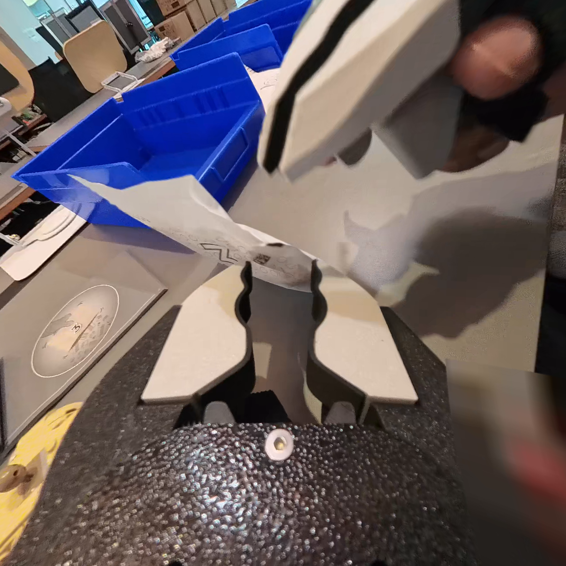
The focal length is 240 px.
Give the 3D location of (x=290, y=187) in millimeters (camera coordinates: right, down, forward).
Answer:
(9, -112, 280)

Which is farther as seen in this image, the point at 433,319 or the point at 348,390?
the point at 433,319

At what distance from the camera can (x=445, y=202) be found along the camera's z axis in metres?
0.20

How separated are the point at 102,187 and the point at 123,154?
0.42 m

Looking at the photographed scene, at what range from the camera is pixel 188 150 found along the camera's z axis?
0.43m

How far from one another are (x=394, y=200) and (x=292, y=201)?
104mm

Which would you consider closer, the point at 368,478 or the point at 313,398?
the point at 368,478

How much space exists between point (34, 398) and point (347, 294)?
1.017 ft

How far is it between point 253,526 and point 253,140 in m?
0.37

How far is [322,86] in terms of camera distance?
68 millimetres

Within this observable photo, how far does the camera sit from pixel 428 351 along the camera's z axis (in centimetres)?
7.4

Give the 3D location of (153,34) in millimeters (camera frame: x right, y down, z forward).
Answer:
(-1206, -2309, 2210)

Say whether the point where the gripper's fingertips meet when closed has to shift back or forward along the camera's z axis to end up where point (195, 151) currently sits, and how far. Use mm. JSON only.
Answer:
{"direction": "forward", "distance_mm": 280}

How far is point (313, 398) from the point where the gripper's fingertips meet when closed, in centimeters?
8.8

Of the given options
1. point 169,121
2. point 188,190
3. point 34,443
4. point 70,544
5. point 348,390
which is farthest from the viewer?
point 169,121

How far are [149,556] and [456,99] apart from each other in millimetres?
140

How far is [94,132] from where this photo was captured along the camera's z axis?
0.40 metres

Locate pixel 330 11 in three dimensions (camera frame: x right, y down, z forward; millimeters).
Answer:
(17, -97, 85)

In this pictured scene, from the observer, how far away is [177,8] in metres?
1.84

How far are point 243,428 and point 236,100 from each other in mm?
401

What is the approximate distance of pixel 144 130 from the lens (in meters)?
0.44

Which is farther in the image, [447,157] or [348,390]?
[447,157]

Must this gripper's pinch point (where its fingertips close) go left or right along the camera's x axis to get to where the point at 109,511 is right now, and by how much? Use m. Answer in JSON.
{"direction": "left", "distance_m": 0.029}

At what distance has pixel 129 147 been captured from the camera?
442 millimetres

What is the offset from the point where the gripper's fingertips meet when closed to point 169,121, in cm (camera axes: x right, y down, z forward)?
(-19.0, -26.1, 25.6)

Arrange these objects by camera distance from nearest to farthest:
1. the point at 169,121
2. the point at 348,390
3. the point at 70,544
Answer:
the point at 70,544, the point at 348,390, the point at 169,121

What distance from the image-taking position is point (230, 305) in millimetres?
93
